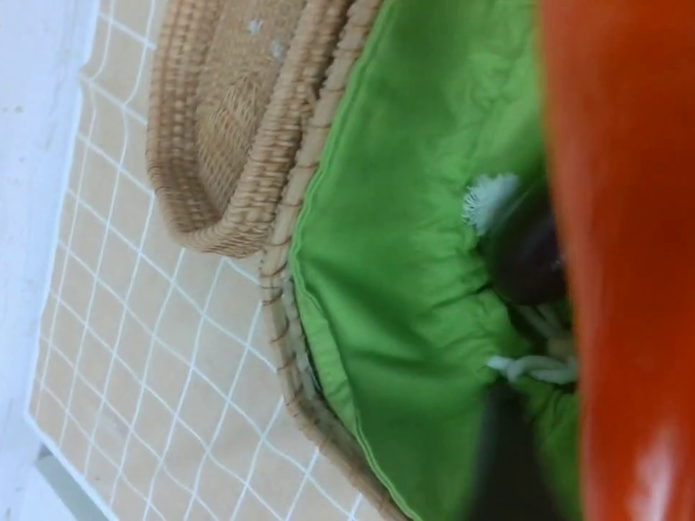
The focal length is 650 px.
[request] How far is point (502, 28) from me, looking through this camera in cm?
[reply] approximately 22.7cm
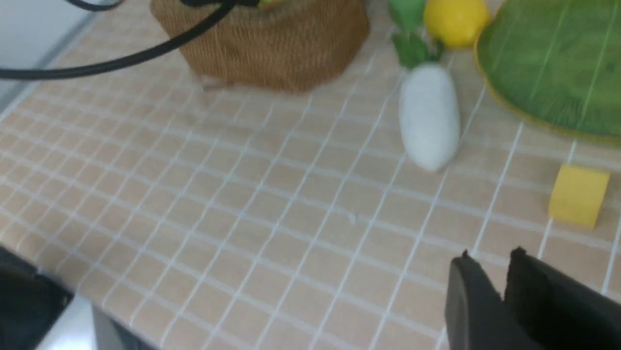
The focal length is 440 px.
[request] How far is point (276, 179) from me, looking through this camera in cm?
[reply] approximately 49.8cm
